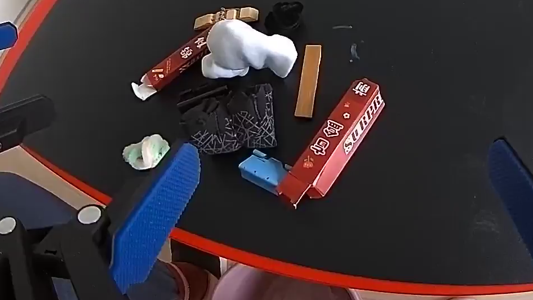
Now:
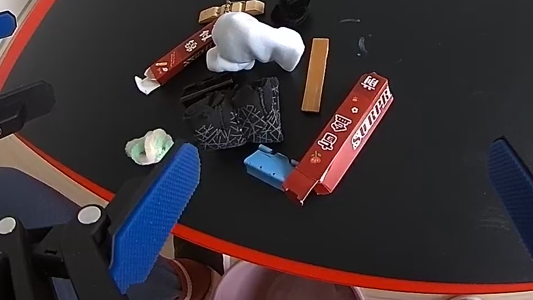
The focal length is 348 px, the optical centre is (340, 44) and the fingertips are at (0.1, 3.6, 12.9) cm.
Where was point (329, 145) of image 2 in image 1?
[322, 150]
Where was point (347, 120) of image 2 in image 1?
[339, 125]
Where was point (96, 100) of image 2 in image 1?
[93, 106]
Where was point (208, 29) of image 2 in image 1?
[203, 36]
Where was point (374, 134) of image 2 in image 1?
[365, 139]
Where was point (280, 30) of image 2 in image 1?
[273, 37]
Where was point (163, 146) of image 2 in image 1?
[159, 151]
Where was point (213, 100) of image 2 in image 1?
[208, 106]
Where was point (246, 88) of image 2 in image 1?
[240, 95]
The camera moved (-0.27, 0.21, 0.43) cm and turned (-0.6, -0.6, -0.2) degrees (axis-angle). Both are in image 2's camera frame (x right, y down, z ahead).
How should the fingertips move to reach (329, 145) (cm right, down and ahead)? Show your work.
Same point in image 1: (322, 150)
Lens distortion: small
With the camera's turn undone = (322, 150) rotated by (0.6, 0.6, 0.2) degrees = (325, 146)
Shift in x = 325 - 329 = -4 px, too small to triangulate
Estimated depth ≈ 19.9 cm
Right of the camera ≈ -0.6 cm
Down from the camera ≈ 6.0 cm
From the fingertips = (right, down, depth) - fingertips = (-0.6, 6.0, 19.9) - (0.1, 3.6, 12.9) = (-0.7, 2.4, 7.0) cm
If I closed now, would that point be between the fingertips? no
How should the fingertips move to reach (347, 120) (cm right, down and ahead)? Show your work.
Same point in image 1: (339, 125)
Lens distortion: small
With the camera's turn undone = (339, 125) rotated by (0.6, 0.6, 0.2) degrees = (342, 121)
Shift in x = 342 - 347 = -5 px, too small to triangulate
Estimated depth ≈ 20.9 cm
Right of the camera = (x - centre x) * depth / focal length = (347 - 340) * 20.9 / 348 = 0.4 cm
Down from the camera = (y - centre y) * depth / focal length = (120 - 44) * 20.9 / 348 = 4.6 cm
From the fingertips = (right, down, depth) - fingertips = (0.4, 4.6, 20.9) - (0.1, 3.6, 12.9) = (0.3, 1.0, 8.0) cm
If I closed now, would that point be between the fingertips? no
